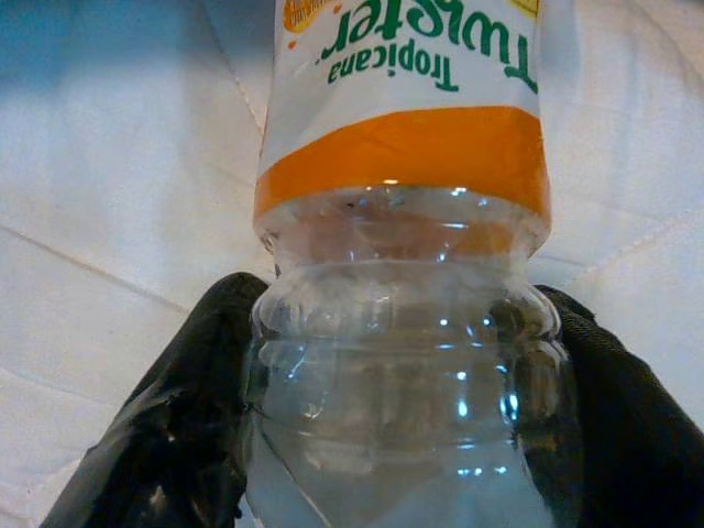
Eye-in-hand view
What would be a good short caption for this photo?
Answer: Upside-down Tropicana Twister bottle between black gripper fingers
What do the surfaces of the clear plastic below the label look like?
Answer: The clear plastic has raised horizontal ridges running around it.
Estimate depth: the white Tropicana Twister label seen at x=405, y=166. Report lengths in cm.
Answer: 6.3 cm
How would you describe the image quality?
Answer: Somewhat soft and grainy, with bright glints
